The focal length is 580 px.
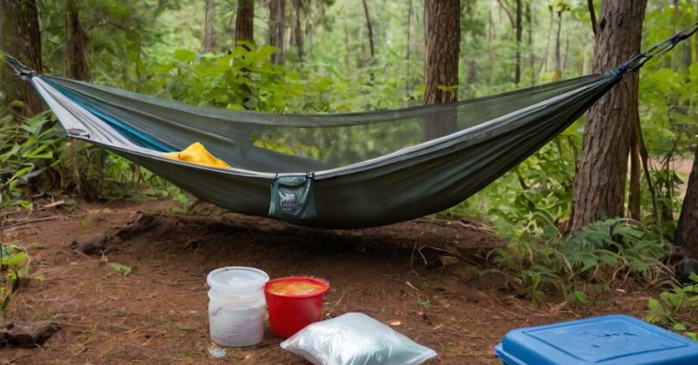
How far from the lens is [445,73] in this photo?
3304mm

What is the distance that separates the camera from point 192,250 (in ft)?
8.47

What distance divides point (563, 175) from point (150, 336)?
7.52ft

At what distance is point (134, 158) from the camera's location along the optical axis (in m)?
2.41

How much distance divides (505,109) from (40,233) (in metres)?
2.17

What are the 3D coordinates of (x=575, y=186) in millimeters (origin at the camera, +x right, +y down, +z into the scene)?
(1070, 20, 2702)

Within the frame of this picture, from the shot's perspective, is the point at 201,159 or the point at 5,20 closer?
the point at 201,159

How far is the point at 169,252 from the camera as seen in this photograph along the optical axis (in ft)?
8.39

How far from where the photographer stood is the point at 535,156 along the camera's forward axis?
10.6 feet

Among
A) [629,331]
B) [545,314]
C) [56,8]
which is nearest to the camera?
[629,331]

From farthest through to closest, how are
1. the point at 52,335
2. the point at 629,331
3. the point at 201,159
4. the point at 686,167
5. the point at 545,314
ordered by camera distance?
the point at 686,167 > the point at 201,159 > the point at 545,314 > the point at 52,335 > the point at 629,331

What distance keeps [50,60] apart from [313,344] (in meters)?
3.48

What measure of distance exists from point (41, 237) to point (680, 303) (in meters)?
2.69

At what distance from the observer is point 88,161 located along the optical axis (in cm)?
340

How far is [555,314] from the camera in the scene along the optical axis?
2.06 m

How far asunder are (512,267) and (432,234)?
0.58m

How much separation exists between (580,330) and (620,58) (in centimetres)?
164

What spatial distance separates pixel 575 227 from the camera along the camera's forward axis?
105 inches

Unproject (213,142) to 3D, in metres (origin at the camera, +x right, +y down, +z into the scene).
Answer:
(-0.66, -0.19, 2.83)

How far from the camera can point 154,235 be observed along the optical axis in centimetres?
273

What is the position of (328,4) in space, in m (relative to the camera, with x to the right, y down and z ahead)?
(-0.18, -1.57, 5.18)

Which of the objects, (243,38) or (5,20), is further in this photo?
(243,38)

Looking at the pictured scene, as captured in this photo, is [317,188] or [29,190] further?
[29,190]
